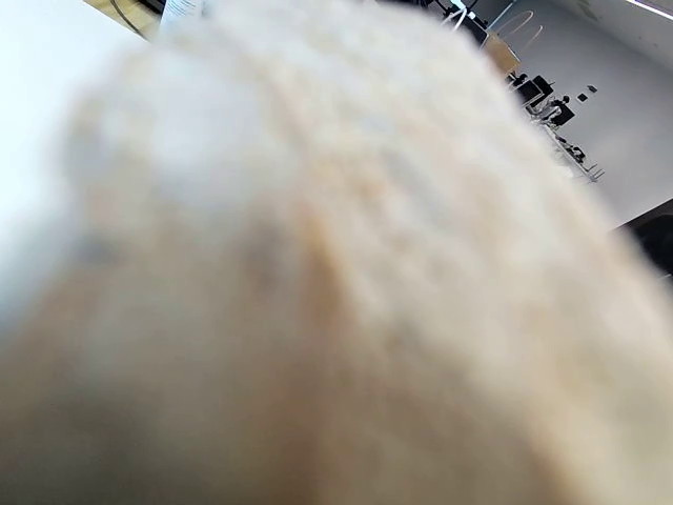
Of the two, the point at (155, 441) and the point at (384, 483), the farther is the point at (384, 483).
By my estimate, the point at (307, 417) is 0.07 meters from the camera.
The point at (335, 455) sits 0.07 meters from the camera.
The range from the camera to the point at (196, 418) is 0.06 meters.
In camera coordinates, the point at (406, 319) has a depth of 0.07 meters.
From where the picture was taken, the point at (353, 318) is about 0.07 meters away.
The 3D distance between the point at (307, 417) and the point at (196, 418) comes to 0.02 meters.
As the crow flies, the point at (384, 483) to the point at (155, 441) is 0.06 meters.
